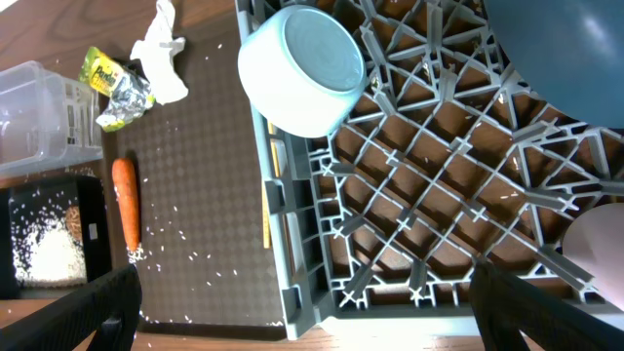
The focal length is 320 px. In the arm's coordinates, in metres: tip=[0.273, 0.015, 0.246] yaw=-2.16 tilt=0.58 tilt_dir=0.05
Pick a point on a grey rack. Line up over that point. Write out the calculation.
Grey rack: at (326, 295)
Going straight down, the gripper lands at: (397, 214)
Error right in the image ≈ -0.071 m
Error up in the image ≈ -0.087 m
Image right, in the arm's axes = (cos(yaw), sin(yaw)) = (cos(-2.16), sin(-2.16)) = (-0.556, -0.831)
Image up, in the arm's axes = (-sin(yaw), cos(yaw)) = (0.831, -0.556)
Move = error right × image right + error up × image up = -0.071 × (-0.556, -0.831) + (-0.087) × (0.831, -0.556) = (-0.033, 0.107) m
Target = tip + move = (0.273, 0.015) + (-0.033, 0.107) = (0.240, 0.122) m
Length of the move = √((-0.033)² + 0.107²) = 0.112 m
Lined up before moving (within 0.02 m)? 0.112 ≥ 0.02, so no
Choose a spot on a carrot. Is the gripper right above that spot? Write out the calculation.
Carrot: at (124, 176)
Going straight down, the gripper lands at: (397, 214)
Error right in the image ≈ -0.373 m
Error up in the image ≈ 0.038 m
Image right, in the arm's axes = (cos(yaw), sin(yaw)) = (cos(-2.16), sin(-2.16)) = (-0.556, -0.831)
Image up, in the arm's axes = (-sin(yaw), cos(yaw)) = (0.831, -0.556)
Move = error right × image right + error up × image up = -0.373 × (-0.556, -0.831) + 0.038 × (0.831, -0.556) = (0.239, 0.289) m
Target = tip + move = (0.273, 0.015) + (0.239, 0.289) = (0.512, 0.304) m
Length of the move = √(0.239² + 0.289²) = 0.375 m
Lined up (within 0.02 m)? 0.375 ≥ 0.02, so no
